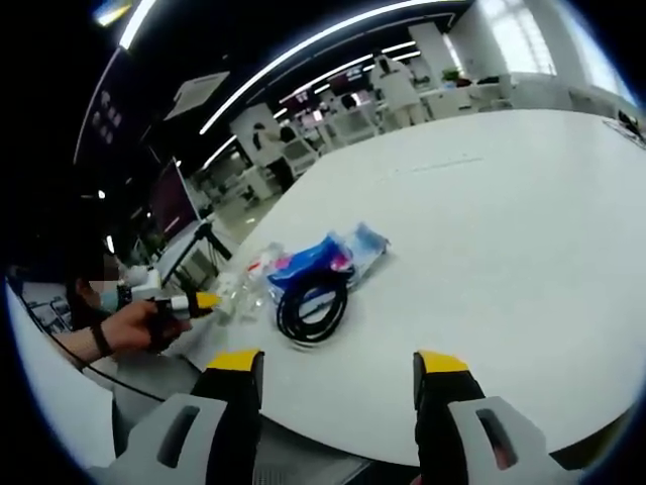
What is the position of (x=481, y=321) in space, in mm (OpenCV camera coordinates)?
(156, 73, 175)

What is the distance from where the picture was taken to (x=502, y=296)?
180mm

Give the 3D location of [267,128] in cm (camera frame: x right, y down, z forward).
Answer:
(-101.5, -192.9, 283.5)

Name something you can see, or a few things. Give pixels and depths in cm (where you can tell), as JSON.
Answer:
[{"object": "wide tabletop", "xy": [505, 192], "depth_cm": 28.5}, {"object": "bottle", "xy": [252, 273], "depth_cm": 37.5}, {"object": "blue packet", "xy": [328, 259], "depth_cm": 34.0}, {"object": "cable", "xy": [310, 305]}]

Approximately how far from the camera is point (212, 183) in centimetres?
441.6

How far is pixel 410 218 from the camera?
0.364 metres

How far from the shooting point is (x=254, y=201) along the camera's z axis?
13.913 feet

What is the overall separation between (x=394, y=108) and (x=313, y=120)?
1.548 meters

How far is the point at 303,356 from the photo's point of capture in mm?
253

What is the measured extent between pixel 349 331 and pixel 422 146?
0.669 meters

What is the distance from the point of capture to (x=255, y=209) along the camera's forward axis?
385.9cm

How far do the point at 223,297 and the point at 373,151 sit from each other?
78.3 cm

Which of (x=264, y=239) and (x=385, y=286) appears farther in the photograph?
(x=264, y=239)

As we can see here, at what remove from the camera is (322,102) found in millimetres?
3012

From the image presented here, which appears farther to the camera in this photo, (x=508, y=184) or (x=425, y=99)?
(x=425, y=99)

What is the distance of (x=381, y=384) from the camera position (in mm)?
183

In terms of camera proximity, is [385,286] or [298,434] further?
[385,286]

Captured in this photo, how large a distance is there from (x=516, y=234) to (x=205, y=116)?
16.940 feet
